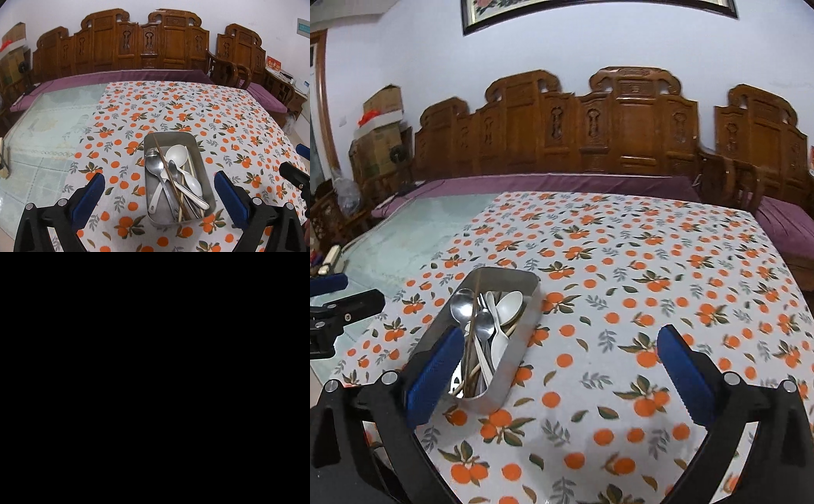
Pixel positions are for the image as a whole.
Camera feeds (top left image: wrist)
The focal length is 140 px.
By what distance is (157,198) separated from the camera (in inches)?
9.36

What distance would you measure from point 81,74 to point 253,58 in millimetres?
1926

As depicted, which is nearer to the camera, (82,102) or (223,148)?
(223,148)

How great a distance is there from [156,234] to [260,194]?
27.5 centimetres

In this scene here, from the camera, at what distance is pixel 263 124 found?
46.4 cm

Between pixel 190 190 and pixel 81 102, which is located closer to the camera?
pixel 190 190

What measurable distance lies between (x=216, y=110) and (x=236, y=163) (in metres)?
0.256

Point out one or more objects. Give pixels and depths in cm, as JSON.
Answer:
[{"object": "cloth", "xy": [227, 121], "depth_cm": 46.0}]

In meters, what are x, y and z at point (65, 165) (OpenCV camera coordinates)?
(-0.247, 0.104, 0.306)

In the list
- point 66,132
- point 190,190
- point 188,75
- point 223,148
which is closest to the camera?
point 190,190

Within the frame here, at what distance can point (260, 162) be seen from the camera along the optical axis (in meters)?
0.317

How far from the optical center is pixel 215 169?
1.015 ft

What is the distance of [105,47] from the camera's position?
1.137 meters

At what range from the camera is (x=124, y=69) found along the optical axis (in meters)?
1.245

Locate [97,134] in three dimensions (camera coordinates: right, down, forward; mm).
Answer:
(-174, 24, 391)

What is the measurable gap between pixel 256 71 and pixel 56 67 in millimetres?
2343

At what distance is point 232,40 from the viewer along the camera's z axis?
1.089 m

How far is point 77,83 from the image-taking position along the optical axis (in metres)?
1.014
